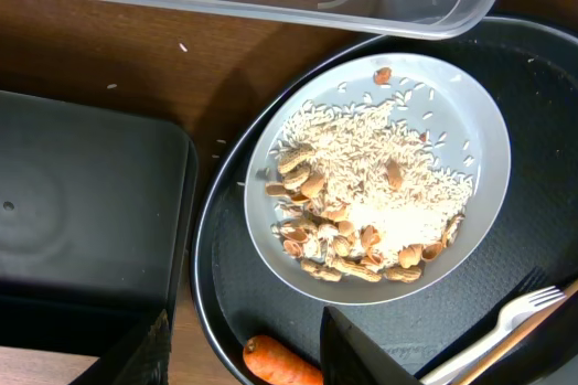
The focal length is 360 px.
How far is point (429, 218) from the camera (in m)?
0.268
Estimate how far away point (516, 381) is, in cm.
33.7
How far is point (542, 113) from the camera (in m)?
0.254
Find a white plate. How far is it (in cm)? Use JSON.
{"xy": [466, 117], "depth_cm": 24.4}
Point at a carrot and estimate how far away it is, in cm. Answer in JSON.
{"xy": [275, 364], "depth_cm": 29.7}
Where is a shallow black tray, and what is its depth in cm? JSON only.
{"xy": [532, 64], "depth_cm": 24.1}
